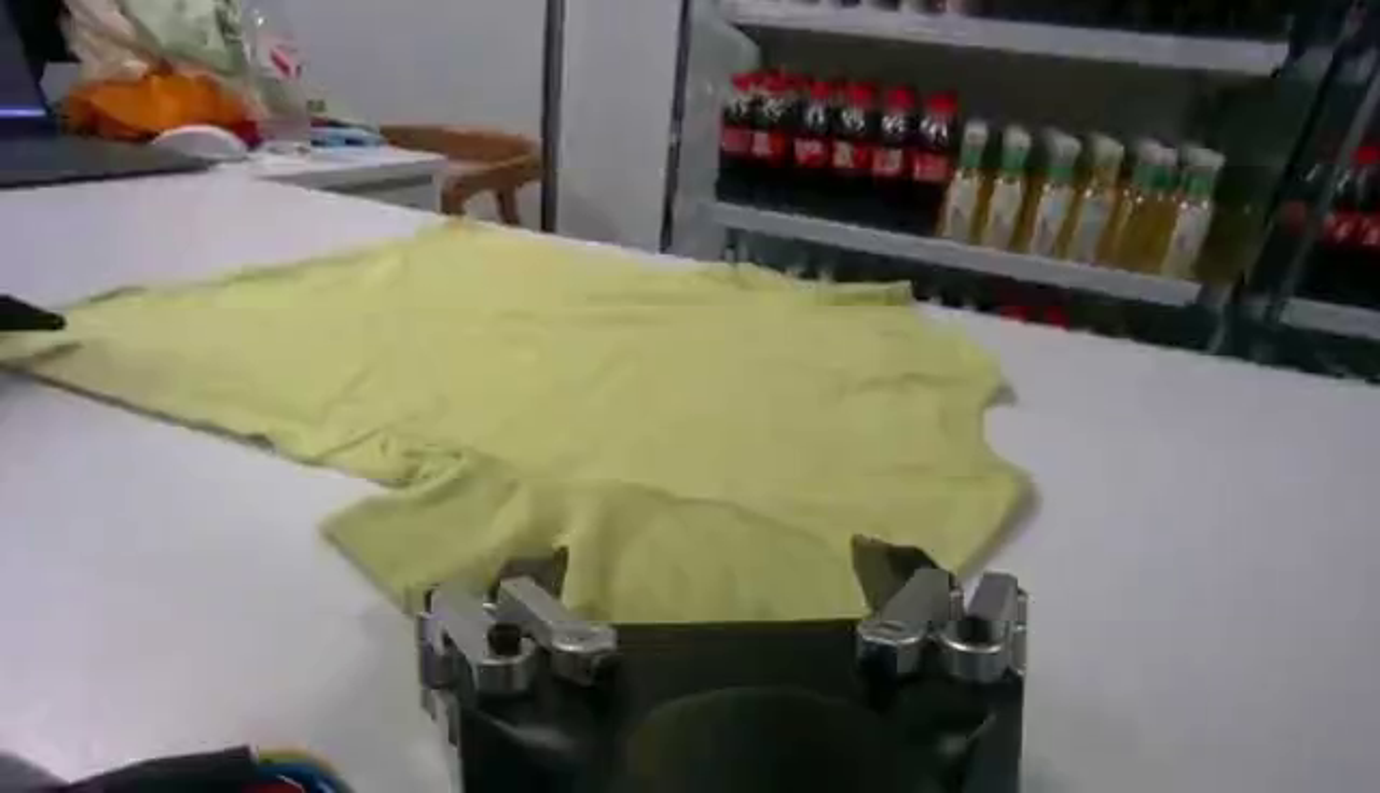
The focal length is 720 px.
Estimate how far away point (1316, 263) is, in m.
1.139
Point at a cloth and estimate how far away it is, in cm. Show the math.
Position in the image: (686, 425)
Endpoints: (60, 383), (997, 457)
Apparent size = sqrt((997 - 60)**2 + (457 - 383)**2) = 940 px
Real size ~ 46.0 cm
Depth = focal length * real size / apparent size = 720 * 46.0 / 940 = 35.2 cm
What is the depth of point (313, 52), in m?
2.270
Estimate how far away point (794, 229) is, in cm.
135.0
